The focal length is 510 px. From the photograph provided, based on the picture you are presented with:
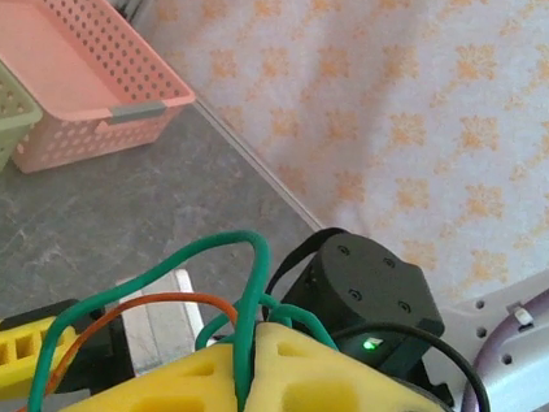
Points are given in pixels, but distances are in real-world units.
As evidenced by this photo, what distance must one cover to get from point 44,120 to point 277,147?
0.455 m

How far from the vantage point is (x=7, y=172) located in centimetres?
45.0

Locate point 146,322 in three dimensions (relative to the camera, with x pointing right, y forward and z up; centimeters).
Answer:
(-4.7, 18.6, -4.2)

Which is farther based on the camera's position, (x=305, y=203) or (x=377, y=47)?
(x=305, y=203)

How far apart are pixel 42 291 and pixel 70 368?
178mm

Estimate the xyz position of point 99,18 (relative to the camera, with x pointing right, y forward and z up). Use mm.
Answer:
(-219, 607, 233)

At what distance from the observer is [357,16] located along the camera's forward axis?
70.4 centimetres

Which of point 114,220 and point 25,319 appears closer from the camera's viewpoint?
point 25,319

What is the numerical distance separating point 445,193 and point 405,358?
50.7cm

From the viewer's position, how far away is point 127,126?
20.47 inches

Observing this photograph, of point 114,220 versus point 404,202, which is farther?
point 404,202

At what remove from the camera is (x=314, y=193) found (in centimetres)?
81.5

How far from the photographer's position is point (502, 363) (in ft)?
0.931

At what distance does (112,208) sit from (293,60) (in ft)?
1.285

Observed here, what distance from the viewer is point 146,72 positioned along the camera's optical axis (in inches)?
23.46

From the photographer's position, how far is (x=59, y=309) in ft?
0.799

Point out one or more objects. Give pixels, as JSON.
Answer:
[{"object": "orange cable", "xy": [168, 298]}, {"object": "green cable", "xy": [264, 256]}, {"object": "black cable", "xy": [452, 352]}]

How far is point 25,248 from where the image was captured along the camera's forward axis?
413mm
